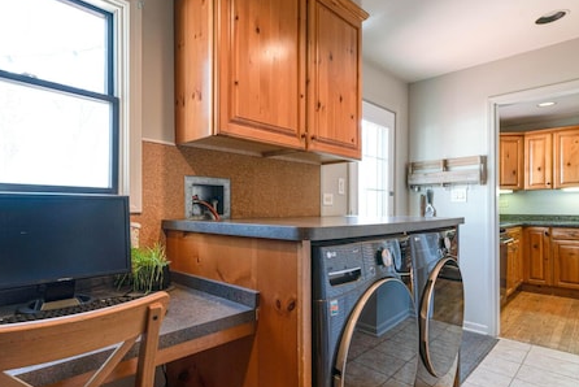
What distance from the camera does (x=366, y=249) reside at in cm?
123

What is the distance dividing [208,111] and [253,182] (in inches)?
25.3

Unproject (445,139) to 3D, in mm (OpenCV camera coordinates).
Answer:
(1489, -500, 3576)

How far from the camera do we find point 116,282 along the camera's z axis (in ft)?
4.33

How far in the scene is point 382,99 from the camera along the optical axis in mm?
3421

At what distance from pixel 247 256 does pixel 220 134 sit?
0.60m

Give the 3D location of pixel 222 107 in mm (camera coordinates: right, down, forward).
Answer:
(-300, -366, 1470)

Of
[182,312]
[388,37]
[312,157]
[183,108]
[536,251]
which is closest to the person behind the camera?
[182,312]

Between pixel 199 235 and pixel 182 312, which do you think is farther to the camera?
pixel 199 235

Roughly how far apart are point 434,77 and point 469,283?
2.04 meters

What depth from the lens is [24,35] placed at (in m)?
1.33

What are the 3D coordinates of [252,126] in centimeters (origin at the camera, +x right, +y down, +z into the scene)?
(-19, -31, 160)

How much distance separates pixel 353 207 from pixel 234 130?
171cm

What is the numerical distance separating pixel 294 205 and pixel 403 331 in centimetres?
115

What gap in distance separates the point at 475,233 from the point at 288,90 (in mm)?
2426

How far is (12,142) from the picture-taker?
4.09ft

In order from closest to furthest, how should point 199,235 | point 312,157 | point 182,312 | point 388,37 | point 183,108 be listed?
point 182,312, point 199,235, point 183,108, point 312,157, point 388,37

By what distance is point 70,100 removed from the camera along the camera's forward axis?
1421 millimetres

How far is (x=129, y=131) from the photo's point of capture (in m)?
1.50

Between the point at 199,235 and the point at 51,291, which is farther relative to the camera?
the point at 199,235

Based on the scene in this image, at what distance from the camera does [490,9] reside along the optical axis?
2.51 metres

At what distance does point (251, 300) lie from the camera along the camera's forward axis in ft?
3.67
